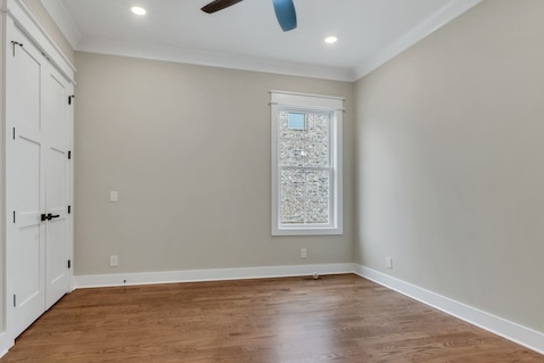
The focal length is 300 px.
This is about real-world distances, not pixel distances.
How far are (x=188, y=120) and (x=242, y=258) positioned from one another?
74.8 inches

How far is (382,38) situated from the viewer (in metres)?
3.56

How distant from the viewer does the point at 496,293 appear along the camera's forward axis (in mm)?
2510

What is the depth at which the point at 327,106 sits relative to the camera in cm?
435

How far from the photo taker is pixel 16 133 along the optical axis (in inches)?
82.0

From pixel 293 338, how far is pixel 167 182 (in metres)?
2.32

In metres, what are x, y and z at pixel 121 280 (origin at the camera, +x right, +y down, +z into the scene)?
(-1.78, 1.17, 3.42)

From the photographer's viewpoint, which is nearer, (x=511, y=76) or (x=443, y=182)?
(x=511, y=76)

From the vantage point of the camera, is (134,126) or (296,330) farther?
(134,126)

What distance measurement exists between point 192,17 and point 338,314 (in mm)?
3193

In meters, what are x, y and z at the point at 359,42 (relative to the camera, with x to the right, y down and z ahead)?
(0.99, -1.60, 3.65)

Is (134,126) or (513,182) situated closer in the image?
(513,182)

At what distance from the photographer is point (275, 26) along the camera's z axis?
3242 mm

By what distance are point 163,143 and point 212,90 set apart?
3.03 feet

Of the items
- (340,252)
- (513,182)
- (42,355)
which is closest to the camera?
(42,355)

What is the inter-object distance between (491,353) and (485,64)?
2.23 meters

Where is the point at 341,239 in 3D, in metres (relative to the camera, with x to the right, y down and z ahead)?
(0.98, 0.83, 4.33)

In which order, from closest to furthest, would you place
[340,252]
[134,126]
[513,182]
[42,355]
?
[42,355] < [513,182] < [134,126] < [340,252]

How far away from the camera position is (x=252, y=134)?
400 cm

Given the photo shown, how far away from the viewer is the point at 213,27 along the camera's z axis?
325 cm

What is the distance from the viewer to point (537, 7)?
2.32m

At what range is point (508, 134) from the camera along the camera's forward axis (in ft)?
8.11

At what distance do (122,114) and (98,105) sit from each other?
0.27 m
